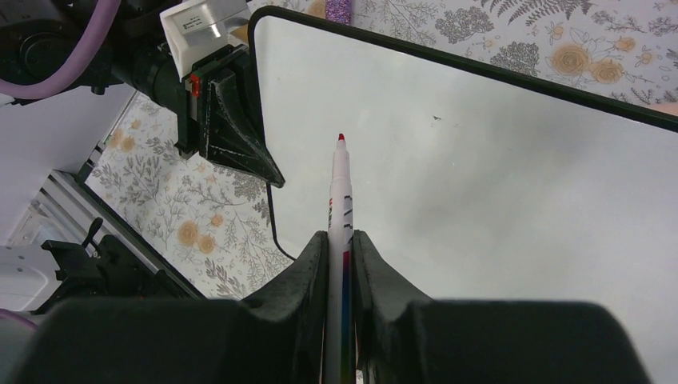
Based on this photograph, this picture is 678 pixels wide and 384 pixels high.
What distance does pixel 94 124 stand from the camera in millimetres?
682

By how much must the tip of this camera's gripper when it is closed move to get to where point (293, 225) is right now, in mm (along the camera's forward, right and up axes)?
(246, -55, -15)

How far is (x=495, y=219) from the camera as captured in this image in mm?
240

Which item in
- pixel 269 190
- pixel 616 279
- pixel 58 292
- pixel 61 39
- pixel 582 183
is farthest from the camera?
pixel 58 292

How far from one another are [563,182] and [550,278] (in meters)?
0.082

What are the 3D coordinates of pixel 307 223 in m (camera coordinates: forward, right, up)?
(0.378, -0.038, -0.030)

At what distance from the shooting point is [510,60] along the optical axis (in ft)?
1.425

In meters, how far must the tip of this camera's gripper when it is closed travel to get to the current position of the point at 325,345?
0.057

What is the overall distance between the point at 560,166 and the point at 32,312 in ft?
1.791

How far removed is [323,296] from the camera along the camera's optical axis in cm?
9.9

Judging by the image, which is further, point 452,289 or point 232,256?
point 232,256

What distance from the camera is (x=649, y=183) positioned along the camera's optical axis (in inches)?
7.04

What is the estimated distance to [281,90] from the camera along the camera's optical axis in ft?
0.908

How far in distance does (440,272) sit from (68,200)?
680 millimetres

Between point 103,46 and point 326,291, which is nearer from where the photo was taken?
point 326,291

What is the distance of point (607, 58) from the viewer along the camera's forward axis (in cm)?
40.0

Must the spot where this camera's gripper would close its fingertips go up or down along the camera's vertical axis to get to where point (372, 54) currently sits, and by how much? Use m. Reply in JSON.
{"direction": "up", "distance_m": 0.107}

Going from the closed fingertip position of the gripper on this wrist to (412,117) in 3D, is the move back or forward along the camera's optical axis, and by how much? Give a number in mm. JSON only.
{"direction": "forward", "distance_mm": 78}

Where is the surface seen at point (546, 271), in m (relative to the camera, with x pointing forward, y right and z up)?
(0.243, 0.144, -0.053)

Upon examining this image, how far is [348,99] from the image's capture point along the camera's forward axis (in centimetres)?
24.6

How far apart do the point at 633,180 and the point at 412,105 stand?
127 millimetres

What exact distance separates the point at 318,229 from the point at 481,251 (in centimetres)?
17.1

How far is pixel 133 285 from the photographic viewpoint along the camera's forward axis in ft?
1.703

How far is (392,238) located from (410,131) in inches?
4.47

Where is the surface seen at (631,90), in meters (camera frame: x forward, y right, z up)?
(0.387, 0.327, 0.119)

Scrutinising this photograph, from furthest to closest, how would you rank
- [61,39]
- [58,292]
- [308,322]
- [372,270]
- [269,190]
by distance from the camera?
[58,292]
[269,190]
[61,39]
[372,270]
[308,322]

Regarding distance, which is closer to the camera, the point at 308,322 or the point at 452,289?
the point at 308,322
